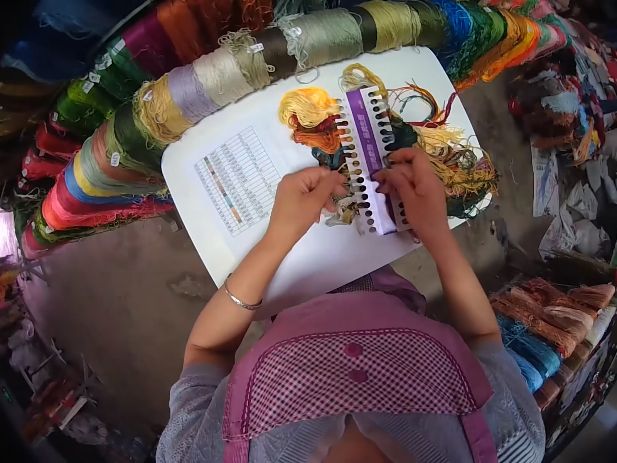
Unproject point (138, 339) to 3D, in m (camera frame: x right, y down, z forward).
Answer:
(-1.335, 0.826, 1.368)

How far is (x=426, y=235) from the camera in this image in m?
0.292

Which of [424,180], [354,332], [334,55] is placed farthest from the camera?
[334,55]

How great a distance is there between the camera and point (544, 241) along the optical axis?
1.196 meters

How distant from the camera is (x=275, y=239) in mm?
303

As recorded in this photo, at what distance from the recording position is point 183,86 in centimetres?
28.4

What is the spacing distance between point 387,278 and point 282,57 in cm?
46.4

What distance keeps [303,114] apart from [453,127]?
0.287m

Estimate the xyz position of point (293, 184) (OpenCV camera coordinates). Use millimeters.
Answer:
(-20, -62, 310)

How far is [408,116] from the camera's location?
0.368m

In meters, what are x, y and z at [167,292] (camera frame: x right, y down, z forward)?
(-0.927, 0.390, 1.335)

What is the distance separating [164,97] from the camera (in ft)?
0.937

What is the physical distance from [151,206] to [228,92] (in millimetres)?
445

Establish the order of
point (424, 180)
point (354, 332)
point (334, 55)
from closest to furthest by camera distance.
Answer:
1. point (354, 332)
2. point (424, 180)
3. point (334, 55)

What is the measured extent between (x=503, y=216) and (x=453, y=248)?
1.458 m

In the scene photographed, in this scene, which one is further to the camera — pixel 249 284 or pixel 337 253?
pixel 337 253

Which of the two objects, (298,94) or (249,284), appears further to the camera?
(298,94)

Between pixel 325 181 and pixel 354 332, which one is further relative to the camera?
pixel 325 181

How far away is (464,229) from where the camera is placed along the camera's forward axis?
1.252m

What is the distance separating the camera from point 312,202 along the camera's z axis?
30.6 cm

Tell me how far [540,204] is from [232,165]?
206.5 centimetres

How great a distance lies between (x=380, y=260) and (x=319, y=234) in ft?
0.398

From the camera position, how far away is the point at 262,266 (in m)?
0.303
